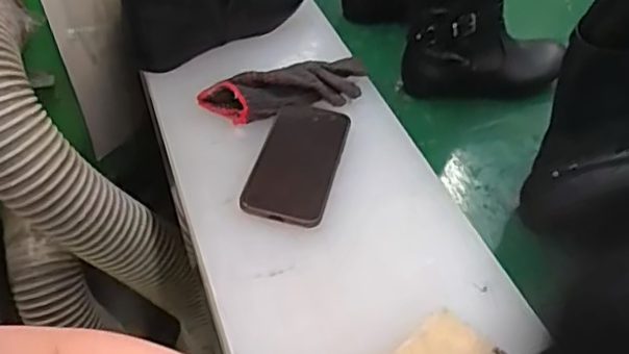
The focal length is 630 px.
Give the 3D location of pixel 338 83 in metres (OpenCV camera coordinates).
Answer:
(0.027, -0.104, 0.703)

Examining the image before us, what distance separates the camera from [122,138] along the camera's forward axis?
3.416ft

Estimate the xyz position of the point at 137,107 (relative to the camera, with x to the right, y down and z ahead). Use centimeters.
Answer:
(-27.8, -10.9, 99.5)

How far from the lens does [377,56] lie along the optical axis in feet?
3.137

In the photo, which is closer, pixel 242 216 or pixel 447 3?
pixel 242 216

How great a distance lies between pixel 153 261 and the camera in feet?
3.174

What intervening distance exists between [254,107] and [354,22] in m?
0.332

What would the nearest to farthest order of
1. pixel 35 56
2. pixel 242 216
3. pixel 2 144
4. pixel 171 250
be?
pixel 242 216
pixel 2 144
pixel 35 56
pixel 171 250

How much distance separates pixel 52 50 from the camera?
86.6cm

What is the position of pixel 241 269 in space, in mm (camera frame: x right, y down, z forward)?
(-61, 76, 524)

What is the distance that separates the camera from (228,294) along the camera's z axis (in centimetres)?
50.9

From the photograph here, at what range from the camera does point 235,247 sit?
0.542 metres

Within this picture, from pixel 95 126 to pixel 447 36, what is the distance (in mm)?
582

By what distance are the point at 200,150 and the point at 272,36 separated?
0.209m

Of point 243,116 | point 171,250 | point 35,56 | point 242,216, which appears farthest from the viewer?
point 171,250

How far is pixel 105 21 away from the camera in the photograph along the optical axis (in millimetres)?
925

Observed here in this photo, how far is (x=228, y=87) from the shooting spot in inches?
25.50

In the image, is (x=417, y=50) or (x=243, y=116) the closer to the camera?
(x=243, y=116)

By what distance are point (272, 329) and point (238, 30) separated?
392mm

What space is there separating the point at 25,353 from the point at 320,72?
0.438 metres

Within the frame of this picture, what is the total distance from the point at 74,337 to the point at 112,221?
1.632 ft

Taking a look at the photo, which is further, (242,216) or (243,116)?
(243,116)

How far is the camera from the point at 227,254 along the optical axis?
0.535 meters
